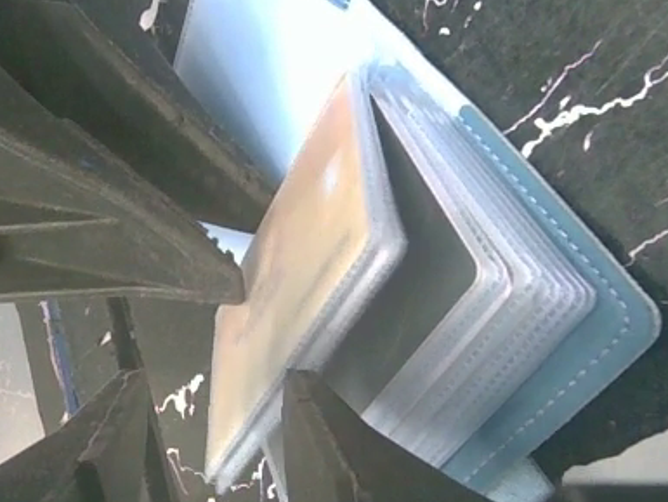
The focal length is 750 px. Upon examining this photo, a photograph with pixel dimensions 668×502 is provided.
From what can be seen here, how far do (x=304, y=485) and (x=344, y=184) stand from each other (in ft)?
0.184

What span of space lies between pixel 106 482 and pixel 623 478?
0.292ft

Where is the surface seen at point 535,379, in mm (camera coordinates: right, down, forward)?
(35, 23, 137)

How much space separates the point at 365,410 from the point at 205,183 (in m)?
0.080

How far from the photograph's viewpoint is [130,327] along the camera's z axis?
1.010ft

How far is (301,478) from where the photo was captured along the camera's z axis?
0.403ft

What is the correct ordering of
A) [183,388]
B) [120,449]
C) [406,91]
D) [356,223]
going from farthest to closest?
[183,388] > [406,91] > [356,223] > [120,449]

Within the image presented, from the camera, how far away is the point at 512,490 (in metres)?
0.149

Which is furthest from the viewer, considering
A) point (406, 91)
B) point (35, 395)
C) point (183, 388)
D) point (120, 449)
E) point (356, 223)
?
point (35, 395)

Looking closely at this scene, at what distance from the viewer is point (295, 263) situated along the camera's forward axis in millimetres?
159

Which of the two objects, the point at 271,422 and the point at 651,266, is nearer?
the point at 651,266

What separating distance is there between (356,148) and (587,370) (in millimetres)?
56

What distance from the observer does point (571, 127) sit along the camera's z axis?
141 mm

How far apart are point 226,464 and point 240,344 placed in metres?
0.028

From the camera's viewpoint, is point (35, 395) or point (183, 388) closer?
point (183, 388)

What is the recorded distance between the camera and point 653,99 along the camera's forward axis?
0.130 meters

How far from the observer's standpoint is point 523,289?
123 mm

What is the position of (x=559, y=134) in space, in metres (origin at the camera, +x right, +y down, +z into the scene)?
(0.040, -0.021, 0.143)

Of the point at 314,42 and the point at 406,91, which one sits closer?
the point at 406,91

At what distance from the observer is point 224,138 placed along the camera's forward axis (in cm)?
19.7

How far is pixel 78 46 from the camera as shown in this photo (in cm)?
18.0

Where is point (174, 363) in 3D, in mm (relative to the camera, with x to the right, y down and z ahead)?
(-59, 42, 272)

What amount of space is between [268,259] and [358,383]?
0.143 ft
